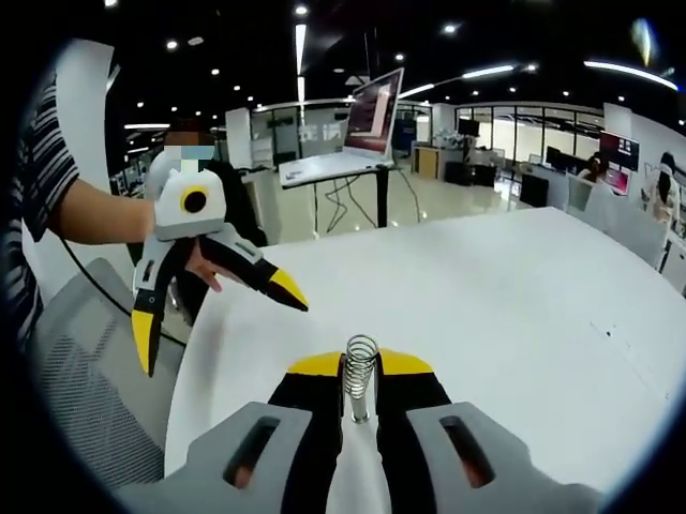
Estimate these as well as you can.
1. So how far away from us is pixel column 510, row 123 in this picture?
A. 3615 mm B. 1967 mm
A
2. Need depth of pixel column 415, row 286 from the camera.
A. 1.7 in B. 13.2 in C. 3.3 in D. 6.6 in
B
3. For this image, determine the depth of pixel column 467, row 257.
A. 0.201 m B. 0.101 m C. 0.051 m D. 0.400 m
D
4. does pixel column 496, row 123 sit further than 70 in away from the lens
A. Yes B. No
A
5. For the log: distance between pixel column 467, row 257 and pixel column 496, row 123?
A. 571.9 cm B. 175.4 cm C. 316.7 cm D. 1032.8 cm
A
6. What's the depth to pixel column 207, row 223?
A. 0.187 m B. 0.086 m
A
